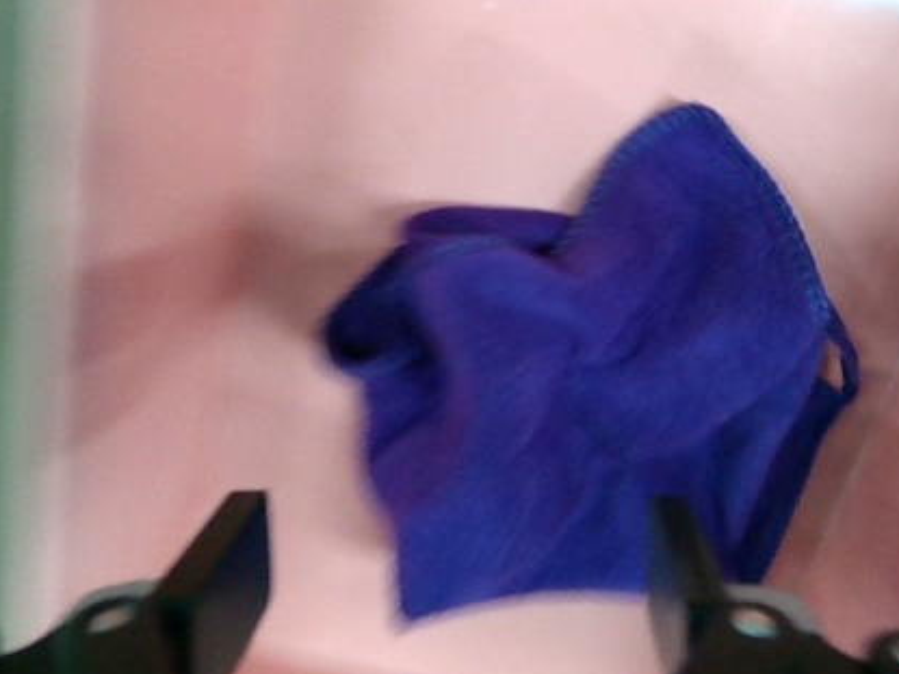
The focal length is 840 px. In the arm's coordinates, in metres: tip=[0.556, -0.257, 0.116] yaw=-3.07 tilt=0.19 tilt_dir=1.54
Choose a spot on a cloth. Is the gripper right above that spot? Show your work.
Cloth: at (562, 371)
Going straight down, the gripper lands at: (483, 368)
Error right in the image ≈ 0.021 m
Error up in the image ≈ -0.009 m
Image right, in the arm's axes = (cos(yaw), sin(yaw)) = (cos(-3.07), sin(-3.07)) = (-0.997, -0.072)
Image up, in the arm's axes = (-sin(yaw), cos(yaw)) = (0.072, -0.997)
Move = error right · image right + error up · image up = 0.021 · (-0.997, -0.072) + (-0.009) · (0.072, -0.997) = (-0.022, 0.007) m
Goal = tip + move = (0.556, -0.257) + (-0.022, 0.007) = (0.534, -0.250) m
Distance to move = √((-0.022)² + 0.007²) = 0.023 m
Lined up (within 0.02 m)? 0.023 ≥ 0.02, so no
